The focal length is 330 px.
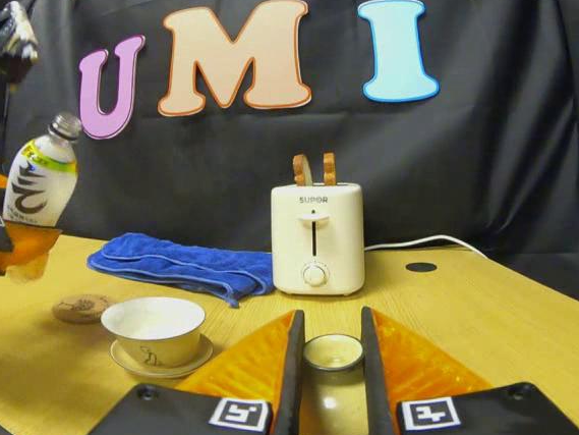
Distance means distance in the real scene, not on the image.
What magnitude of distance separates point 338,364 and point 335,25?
0.819 metres

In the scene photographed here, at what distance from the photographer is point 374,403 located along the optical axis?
0.259 ft

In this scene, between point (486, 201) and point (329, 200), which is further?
point (486, 201)

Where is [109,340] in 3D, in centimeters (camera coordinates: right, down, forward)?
(-20.3, 16.1, 30.2)

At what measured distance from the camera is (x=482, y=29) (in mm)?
557

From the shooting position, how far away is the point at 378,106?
0.688m

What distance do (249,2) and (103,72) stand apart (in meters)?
0.525

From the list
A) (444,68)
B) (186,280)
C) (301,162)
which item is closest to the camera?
(186,280)

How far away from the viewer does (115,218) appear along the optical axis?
2.932 ft

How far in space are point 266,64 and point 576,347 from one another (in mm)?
836

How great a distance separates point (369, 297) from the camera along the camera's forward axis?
0.452 m

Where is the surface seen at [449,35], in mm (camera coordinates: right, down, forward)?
(377, -492, 599)

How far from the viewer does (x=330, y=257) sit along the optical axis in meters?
0.443

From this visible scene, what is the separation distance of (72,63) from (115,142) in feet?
1.389

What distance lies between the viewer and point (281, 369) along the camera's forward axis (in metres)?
0.104

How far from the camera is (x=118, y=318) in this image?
10.29 inches

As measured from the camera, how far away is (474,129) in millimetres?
607

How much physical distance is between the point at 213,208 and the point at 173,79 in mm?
392

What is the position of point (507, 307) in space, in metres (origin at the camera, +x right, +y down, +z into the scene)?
(0.271, 0.144, 0.340)

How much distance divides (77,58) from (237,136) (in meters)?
0.730

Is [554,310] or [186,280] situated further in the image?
[186,280]

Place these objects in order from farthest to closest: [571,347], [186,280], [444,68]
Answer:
[444,68] → [186,280] → [571,347]

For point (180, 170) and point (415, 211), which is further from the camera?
point (180, 170)
